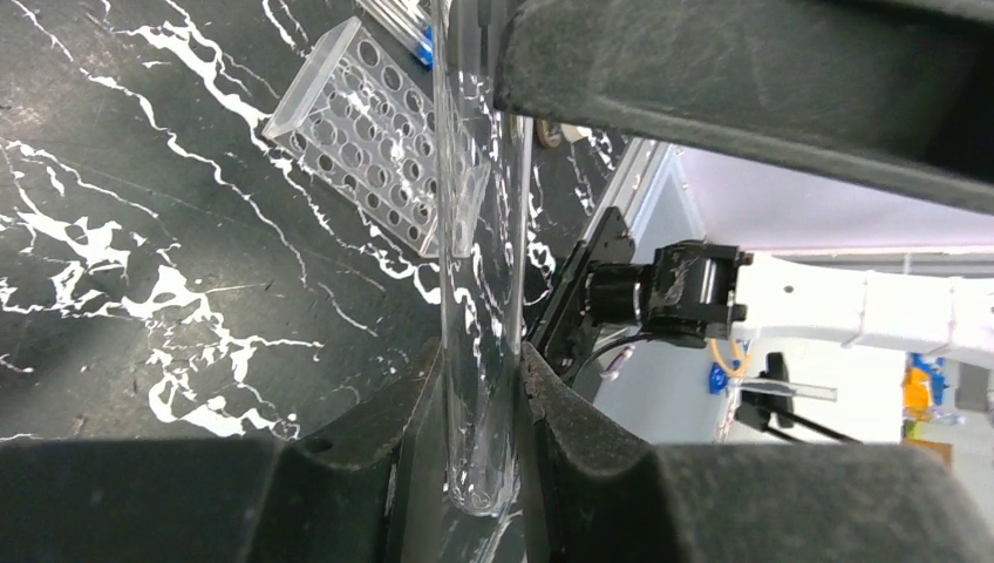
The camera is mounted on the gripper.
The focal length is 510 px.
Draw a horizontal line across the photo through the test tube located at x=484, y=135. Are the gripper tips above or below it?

Below

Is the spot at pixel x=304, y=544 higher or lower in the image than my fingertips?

Lower

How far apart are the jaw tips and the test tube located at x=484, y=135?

Around 0.077 metres

